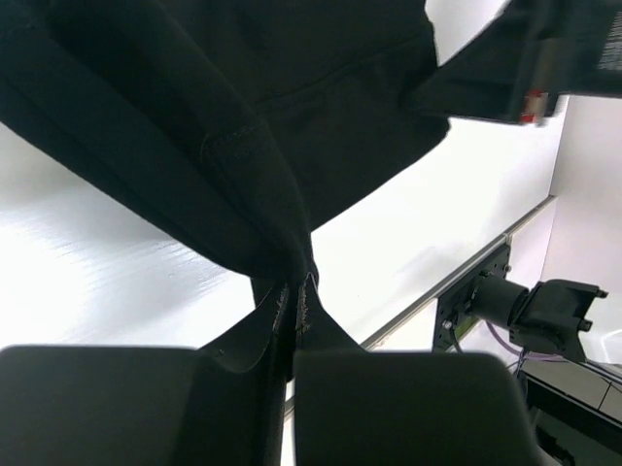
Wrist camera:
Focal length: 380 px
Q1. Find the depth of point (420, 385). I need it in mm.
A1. The camera is 32 millimetres from point (420, 385).

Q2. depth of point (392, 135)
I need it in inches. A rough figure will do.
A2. About 12 inches.

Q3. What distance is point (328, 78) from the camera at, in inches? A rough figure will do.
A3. 10 inches from the camera.

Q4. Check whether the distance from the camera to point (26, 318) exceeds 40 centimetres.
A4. No.

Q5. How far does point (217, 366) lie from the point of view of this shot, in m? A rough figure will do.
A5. Point (217, 366) sits about 0.04 metres away.

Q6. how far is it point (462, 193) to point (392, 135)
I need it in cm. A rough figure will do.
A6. Just about 19 centimetres.

